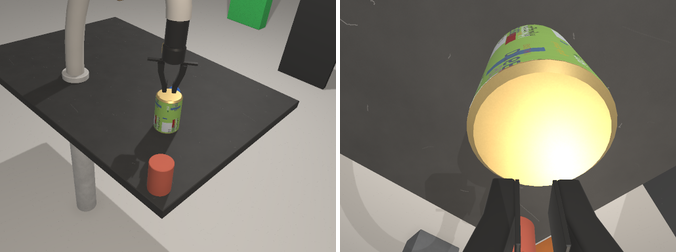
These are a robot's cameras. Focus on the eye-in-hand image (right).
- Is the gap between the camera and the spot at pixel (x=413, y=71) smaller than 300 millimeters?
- yep
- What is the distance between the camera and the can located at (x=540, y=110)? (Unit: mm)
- about 100 millimeters
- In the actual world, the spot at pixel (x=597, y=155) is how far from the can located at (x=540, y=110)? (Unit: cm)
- about 3.9 centimeters
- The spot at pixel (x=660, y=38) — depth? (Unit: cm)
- about 18.4 centimeters
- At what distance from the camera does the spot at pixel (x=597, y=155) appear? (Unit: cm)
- about 11.2 centimeters
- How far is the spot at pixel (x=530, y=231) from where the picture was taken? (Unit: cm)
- about 30.1 centimeters
